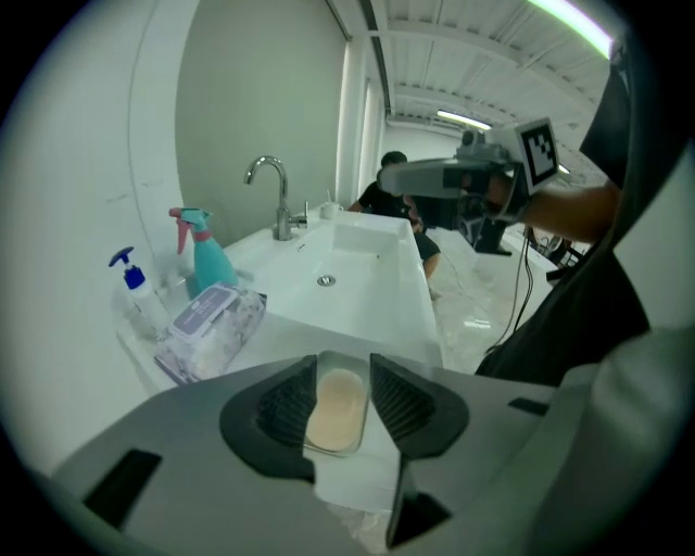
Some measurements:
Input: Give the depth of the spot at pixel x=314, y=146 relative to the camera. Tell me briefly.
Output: The depth is 0.960 m.
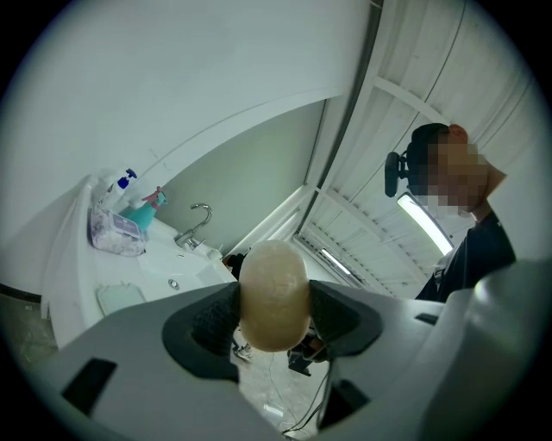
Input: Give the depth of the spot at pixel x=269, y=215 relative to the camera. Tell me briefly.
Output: The depth is 2.044 m.
